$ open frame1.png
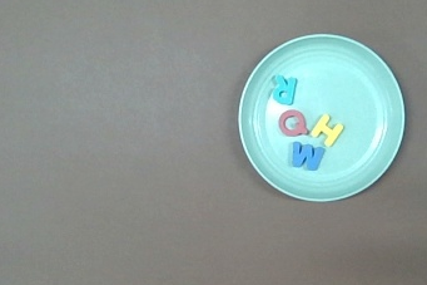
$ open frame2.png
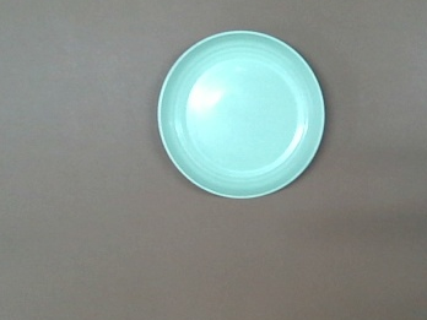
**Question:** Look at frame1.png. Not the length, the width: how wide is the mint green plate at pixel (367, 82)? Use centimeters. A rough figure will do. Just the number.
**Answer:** 20

